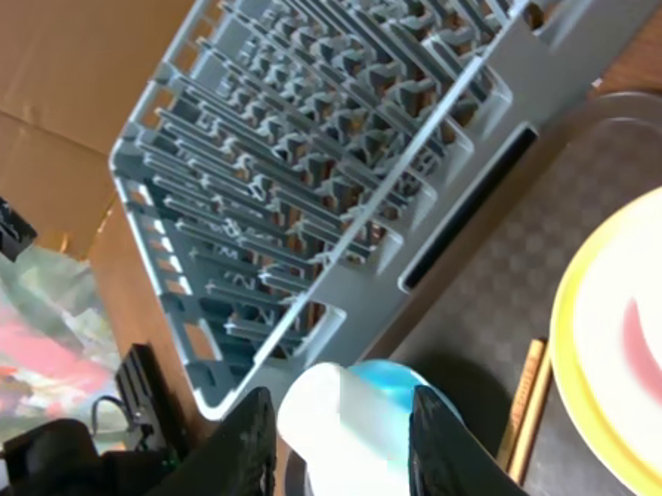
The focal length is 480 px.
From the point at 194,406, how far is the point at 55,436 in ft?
0.501

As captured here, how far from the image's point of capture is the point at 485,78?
12.15 inches

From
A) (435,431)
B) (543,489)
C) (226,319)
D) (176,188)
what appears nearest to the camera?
(435,431)

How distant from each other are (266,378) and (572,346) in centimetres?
20.7

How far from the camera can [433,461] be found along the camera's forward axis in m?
0.072

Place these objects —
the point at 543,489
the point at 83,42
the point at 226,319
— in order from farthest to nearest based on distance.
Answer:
the point at 83,42, the point at 226,319, the point at 543,489

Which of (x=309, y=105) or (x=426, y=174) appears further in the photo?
(x=309, y=105)

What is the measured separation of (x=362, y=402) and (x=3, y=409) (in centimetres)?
105.3

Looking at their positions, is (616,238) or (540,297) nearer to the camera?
(616,238)

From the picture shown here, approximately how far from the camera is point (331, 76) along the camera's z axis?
19.91 inches

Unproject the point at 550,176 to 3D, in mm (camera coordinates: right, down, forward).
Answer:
(156, -51, 339)

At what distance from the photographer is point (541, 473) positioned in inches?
11.26

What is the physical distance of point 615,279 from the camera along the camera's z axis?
0.906 feet

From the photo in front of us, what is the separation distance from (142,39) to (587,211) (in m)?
0.744

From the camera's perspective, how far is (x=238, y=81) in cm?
65.8

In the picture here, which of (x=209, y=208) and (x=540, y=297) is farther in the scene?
(x=209, y=208)

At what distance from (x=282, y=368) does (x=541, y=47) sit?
0.280 meters

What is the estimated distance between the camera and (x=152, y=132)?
0.697 m

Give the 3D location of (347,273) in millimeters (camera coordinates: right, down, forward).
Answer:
(12, 18, 334)

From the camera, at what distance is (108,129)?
2.767 ft

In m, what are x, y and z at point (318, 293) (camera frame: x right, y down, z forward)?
(-0.008, 0.031, 0.331)

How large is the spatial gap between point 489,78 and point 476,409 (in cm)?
22.1

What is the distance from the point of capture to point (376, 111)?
452 millimetres
